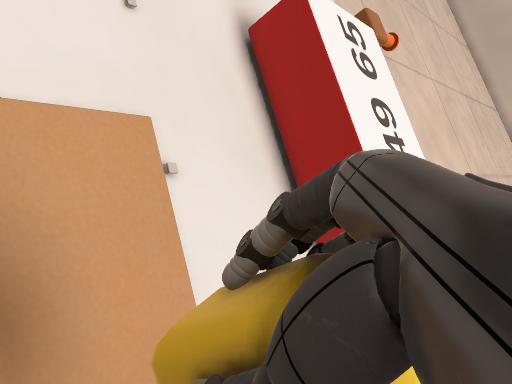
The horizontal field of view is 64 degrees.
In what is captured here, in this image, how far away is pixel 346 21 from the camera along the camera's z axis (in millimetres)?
620

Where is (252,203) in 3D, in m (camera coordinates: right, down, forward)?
(-0.004, 0.014, 0.502)

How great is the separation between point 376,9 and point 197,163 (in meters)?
1.008

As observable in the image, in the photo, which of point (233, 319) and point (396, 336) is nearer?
point (396, 336)

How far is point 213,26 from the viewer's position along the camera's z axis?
58.0 centimetres

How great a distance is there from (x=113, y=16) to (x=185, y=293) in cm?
31.2

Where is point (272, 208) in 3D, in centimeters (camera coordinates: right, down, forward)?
(0.6, 0.6, 15.2)

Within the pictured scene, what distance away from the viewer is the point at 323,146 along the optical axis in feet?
1.737

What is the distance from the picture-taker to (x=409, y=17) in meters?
1.462

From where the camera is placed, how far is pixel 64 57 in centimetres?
39.3

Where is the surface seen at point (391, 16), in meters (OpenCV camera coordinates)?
(0.431, -0.558, 1.305)

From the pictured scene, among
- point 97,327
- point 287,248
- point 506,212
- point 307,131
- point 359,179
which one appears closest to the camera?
point 506,212

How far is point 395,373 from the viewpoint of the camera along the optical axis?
0.076 metres

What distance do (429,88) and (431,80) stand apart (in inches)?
2.80

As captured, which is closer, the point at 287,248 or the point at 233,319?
the point at 233,319

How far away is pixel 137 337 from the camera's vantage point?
338mm

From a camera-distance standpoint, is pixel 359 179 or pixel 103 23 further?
pixel 103 23

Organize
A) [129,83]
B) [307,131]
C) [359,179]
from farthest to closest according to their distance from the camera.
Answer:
[307,131] > [129,83] > [359,179]

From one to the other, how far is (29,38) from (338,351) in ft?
1.342

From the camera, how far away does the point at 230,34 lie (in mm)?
602

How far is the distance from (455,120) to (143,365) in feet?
4.443

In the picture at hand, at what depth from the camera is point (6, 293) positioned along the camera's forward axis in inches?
11.24

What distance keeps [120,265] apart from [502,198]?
329 millimetres
